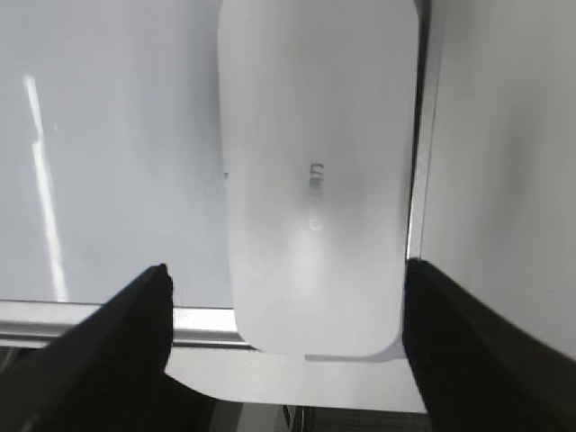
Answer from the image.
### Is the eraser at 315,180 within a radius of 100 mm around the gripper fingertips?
yes

